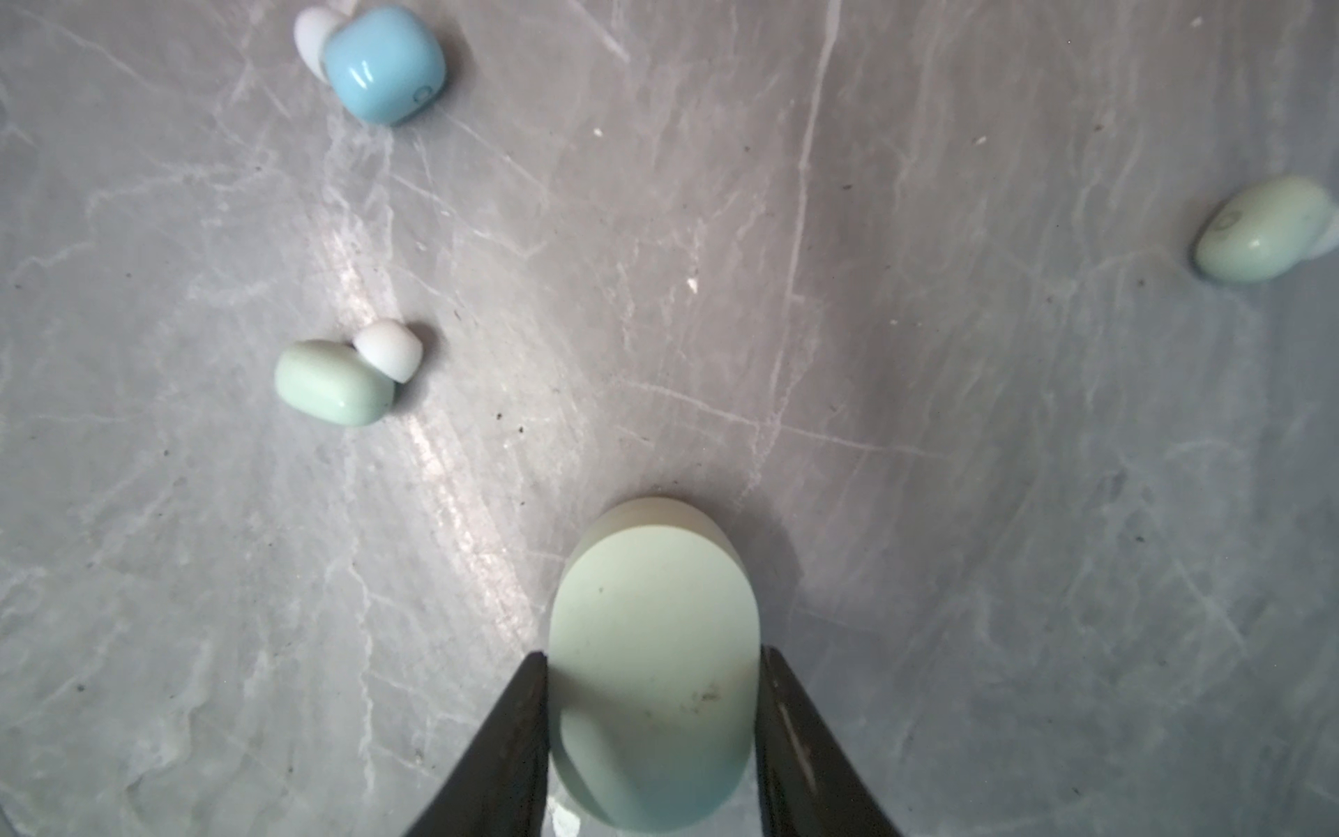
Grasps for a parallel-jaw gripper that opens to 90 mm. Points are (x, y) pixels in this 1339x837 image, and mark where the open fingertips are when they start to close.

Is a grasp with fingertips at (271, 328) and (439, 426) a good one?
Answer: Yes

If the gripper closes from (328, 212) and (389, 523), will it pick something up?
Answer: Yes

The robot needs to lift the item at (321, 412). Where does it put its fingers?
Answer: [[340, 276], [398, 467]]

